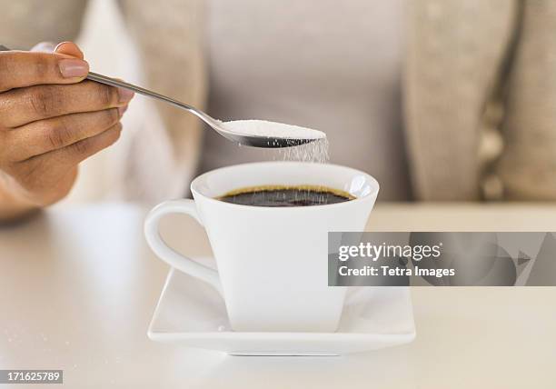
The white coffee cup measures 8.0cm across.
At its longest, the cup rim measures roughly 9.1cm.
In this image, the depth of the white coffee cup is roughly 46.2cm.
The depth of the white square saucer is 45.8cm.
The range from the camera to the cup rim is 51.6cm.
